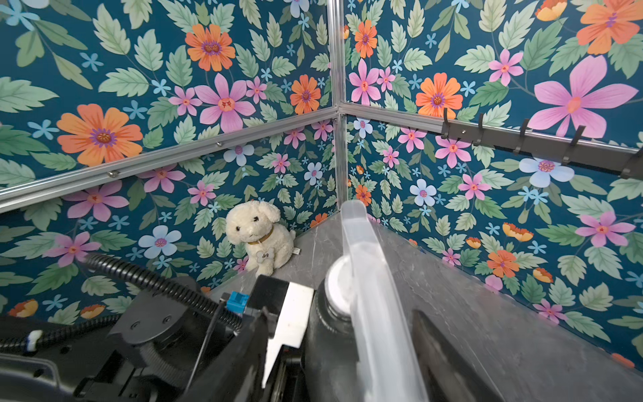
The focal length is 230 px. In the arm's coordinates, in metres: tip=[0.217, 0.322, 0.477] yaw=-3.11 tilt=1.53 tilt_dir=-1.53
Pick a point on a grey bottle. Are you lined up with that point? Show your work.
Grey bottle: at (326, 342)
Where the gripper would land if it went straight down: below the picture
Gap right in the picture: about -0.007 m
Gap up in the picture: about 0.022 m
Picture right, in the arm's axes = (cos(yaw), sin(yaw)) = (cos(-3.11), sin(-3.11)) = (-1.000, -0.032)
Picture up, in the arm's axes = (-sin(yaw), cos(yaw)) = (0.032, -1.000)
Move = gap right * picture right + gap up * picture up = -0.007 * (-1.000, -0.032) + 0.022 * (0.032, -1.000) = (0.008, -0.022) m
New position = tip + move = (0.217, 0.322) + (0.008, -0.022) = (0.225, 0.300) m
Distance to move = sqrt(0.008^2 + (-0.022)^2) = 0.023 m
Lined up (within 0.02 m)? 0.023 >= 0.02, so no
